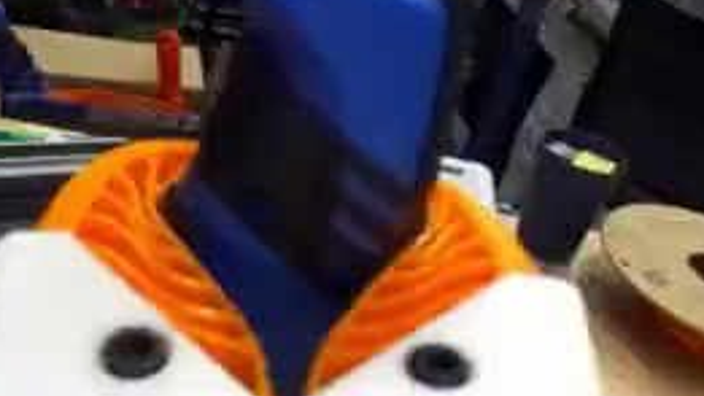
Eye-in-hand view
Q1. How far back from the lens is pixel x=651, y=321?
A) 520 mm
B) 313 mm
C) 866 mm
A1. C

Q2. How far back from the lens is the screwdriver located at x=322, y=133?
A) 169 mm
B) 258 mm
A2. A

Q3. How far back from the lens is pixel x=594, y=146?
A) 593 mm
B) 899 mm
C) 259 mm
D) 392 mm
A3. B

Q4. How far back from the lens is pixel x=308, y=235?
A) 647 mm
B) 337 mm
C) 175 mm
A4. C

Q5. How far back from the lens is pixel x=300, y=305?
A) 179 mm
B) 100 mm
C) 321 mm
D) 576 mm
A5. A

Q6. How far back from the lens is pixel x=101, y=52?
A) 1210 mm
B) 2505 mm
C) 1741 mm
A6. A

